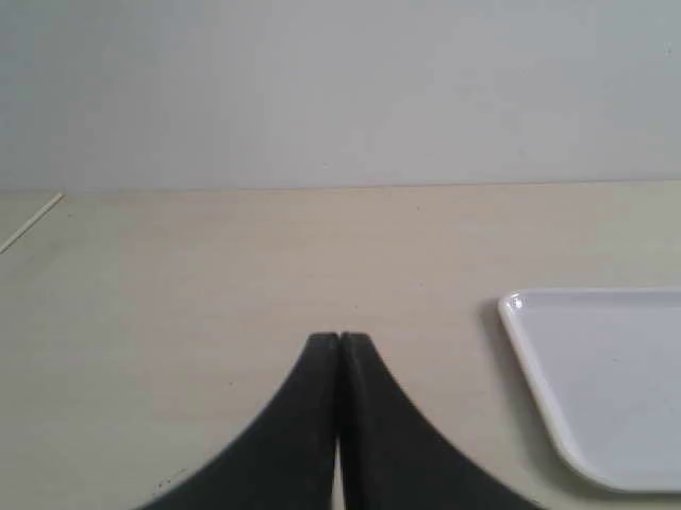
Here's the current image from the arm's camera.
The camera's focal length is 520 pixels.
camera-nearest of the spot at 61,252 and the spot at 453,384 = The spot at 453,384.
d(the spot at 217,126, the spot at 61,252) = 219 mm.
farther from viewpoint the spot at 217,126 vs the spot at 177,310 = The spot at 217,126.
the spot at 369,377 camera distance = 93 mm.
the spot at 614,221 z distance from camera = 584 mm.
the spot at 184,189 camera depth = 673 mm.
